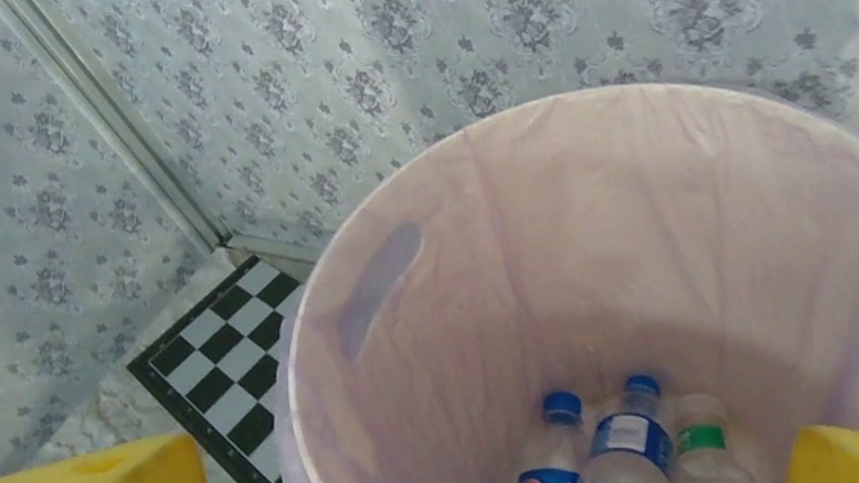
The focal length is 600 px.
How far past the fingertips, in the pointing direction, is the bin at [382, 311]? Answer: approx. 20.3cm
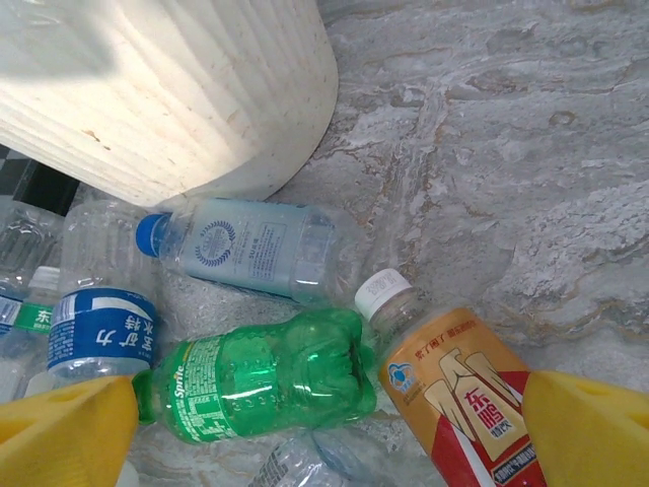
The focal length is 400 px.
How far past the fingertips, in the pointing direction, is the orange bottle at [458, 398]? Answer: approx. 5.0cm
